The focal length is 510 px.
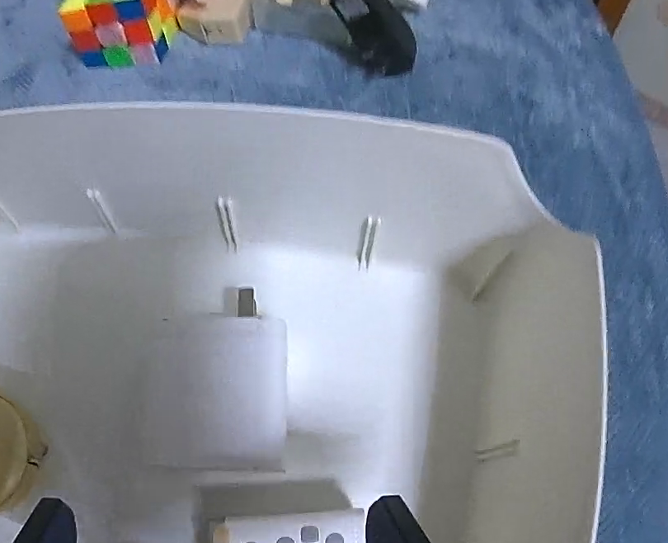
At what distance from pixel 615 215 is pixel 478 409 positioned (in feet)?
0.470

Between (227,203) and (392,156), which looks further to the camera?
(227,203)

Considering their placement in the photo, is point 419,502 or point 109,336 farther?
point 109,336

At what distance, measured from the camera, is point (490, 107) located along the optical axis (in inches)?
10.95

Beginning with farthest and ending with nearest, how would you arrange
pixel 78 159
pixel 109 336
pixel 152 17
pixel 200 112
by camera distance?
pixel 152 17 > pixel 109 336 > pixel 78 159 > pixel 200 112

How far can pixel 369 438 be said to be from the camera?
0.193m

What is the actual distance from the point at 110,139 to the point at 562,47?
1.014 ft

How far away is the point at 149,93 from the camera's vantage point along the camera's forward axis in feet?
0.892

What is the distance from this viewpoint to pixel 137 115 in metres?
0.157

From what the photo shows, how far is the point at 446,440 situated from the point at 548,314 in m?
0.068

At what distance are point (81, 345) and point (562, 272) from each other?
7.62 inches

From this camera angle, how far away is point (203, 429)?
16.2 centimetres

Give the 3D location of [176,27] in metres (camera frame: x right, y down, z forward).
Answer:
(-0.090, -0.161, 0.290)

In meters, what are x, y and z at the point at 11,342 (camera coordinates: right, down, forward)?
(-0.148, 0.029, 0.200)

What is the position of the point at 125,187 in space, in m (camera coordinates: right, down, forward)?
(-0.083, -0.037, 0.195)

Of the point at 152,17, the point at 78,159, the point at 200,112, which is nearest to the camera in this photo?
the point at 200,112

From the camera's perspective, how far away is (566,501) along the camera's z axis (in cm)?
12.0

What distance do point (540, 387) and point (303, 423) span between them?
93 millimetres

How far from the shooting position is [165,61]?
285 mm

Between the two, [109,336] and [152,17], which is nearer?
[109,336]

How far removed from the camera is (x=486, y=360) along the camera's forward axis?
0.205 meters

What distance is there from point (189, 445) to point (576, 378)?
126 millimetres

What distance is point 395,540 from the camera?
0.093 meters
